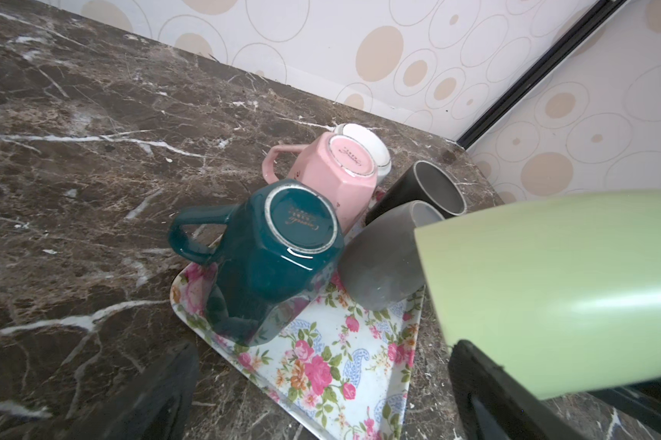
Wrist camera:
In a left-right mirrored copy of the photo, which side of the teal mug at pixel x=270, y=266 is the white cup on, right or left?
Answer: left
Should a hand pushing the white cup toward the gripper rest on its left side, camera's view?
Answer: no
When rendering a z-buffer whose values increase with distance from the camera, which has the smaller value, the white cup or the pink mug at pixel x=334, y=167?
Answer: the pink mug
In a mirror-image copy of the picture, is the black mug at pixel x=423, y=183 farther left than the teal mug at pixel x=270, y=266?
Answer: yes
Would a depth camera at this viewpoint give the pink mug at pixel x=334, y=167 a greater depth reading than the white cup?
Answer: no
